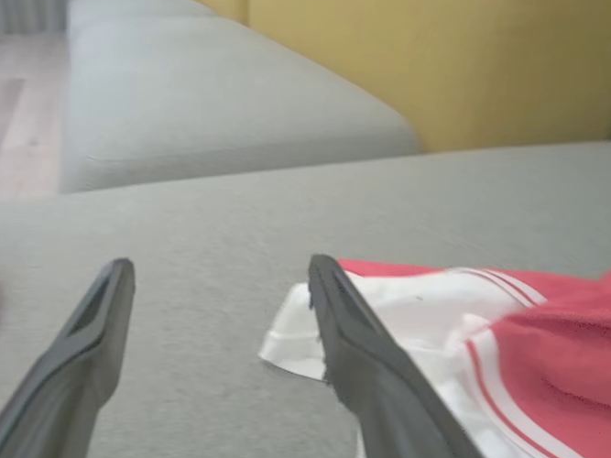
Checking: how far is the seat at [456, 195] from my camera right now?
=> 44.8 centimetres
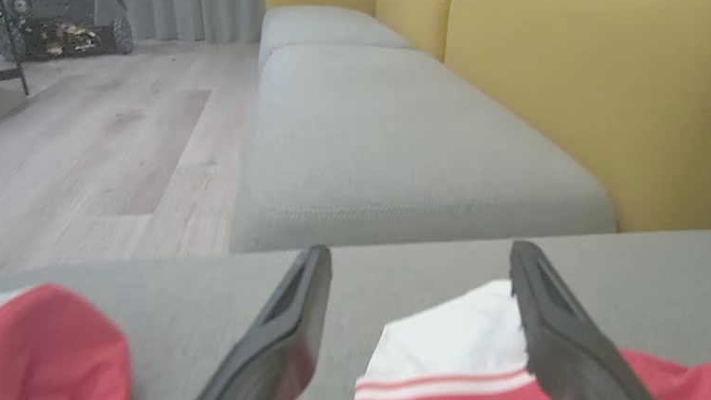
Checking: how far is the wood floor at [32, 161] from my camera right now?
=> 153.6 centimetres
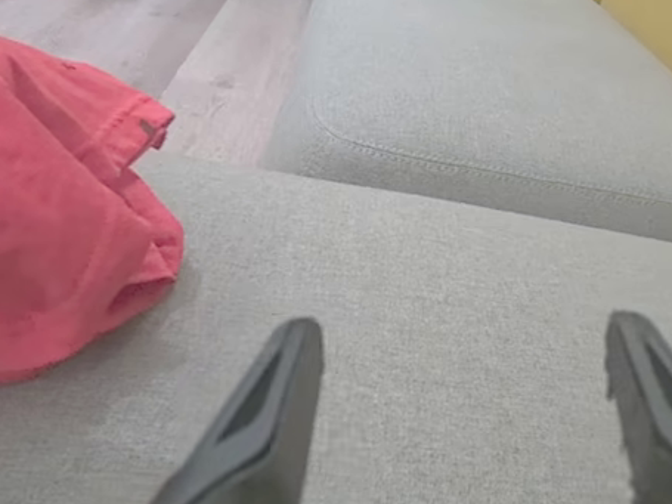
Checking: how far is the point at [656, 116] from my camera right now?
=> 76.4 centimetres
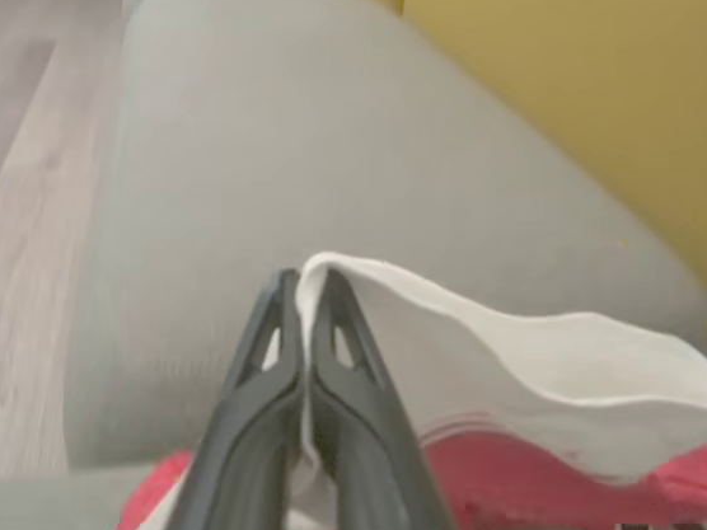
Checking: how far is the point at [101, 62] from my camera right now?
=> 184.8 centimetres
